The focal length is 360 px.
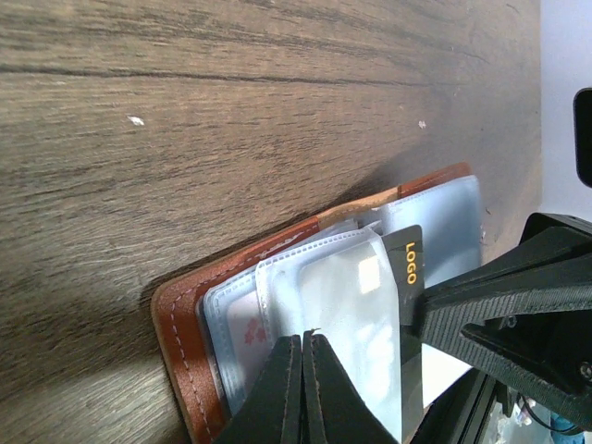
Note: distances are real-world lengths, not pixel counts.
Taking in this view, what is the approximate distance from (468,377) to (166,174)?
11.21 inches

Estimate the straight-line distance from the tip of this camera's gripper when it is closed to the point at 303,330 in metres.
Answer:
0.008

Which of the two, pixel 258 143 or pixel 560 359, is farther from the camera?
pixel 560 359

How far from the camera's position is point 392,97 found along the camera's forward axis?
0.529ft

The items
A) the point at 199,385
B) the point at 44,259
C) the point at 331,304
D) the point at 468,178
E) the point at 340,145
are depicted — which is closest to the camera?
the point at 44,259

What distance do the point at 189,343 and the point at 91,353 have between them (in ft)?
0.063

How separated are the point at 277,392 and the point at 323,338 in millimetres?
26

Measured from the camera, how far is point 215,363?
8.4 centimetres

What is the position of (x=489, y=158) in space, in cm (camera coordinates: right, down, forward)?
(15.9, -5.6, 30.1)

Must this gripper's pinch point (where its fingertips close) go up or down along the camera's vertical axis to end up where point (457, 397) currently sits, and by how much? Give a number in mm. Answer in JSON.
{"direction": "down", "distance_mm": 90}

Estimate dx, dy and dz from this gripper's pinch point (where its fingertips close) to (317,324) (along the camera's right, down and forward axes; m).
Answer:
(0.005, -0.006, 0.011)

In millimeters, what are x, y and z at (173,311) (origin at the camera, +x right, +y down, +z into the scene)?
(-27, 18, 77)

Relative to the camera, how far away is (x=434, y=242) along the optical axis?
148 mm

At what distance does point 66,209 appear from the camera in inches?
2.50

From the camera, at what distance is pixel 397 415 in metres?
0.137

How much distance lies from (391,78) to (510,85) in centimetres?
27.5

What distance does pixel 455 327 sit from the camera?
0.129m

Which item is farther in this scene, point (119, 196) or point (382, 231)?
point (382, 231)

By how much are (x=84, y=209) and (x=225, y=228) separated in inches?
1.29

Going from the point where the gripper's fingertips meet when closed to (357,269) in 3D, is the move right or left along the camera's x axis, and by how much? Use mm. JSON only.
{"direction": "right", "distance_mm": 18}

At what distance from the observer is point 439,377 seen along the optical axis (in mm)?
155

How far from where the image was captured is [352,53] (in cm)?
13.5

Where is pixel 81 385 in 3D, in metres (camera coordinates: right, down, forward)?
(-0.040, 0.030, 0.066)

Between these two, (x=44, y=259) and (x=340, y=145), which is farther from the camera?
(x=340, y=145)

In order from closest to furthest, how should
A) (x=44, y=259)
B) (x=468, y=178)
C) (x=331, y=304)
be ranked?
1. (x=44, y=259)
2. (x=331, y=304)
3. (x=468, y=178)

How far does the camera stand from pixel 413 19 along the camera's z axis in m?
0.176

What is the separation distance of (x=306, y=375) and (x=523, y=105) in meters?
0.465
